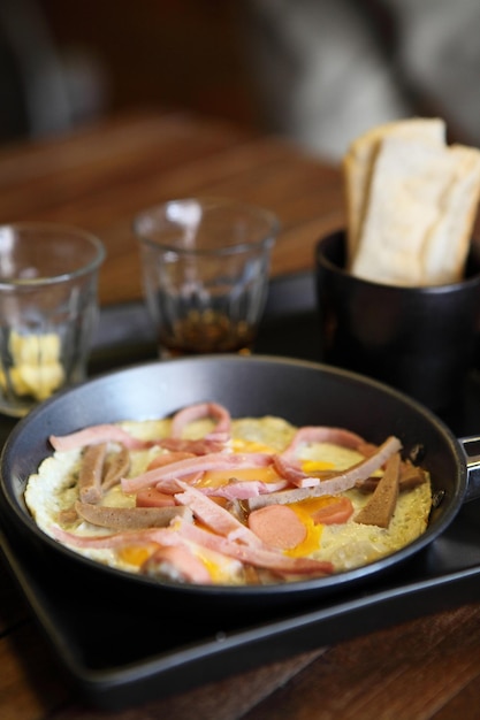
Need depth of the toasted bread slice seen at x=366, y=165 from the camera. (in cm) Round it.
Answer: 73
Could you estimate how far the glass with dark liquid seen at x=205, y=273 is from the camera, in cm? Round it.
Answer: 75
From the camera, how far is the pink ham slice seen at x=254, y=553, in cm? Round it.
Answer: 55
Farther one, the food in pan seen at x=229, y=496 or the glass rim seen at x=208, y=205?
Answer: glass rim
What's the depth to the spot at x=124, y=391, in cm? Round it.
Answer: 66
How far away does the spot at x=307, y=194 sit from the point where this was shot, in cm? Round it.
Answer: 100
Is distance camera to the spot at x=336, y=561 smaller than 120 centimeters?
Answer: Yes.
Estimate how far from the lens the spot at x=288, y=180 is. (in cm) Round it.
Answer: 103
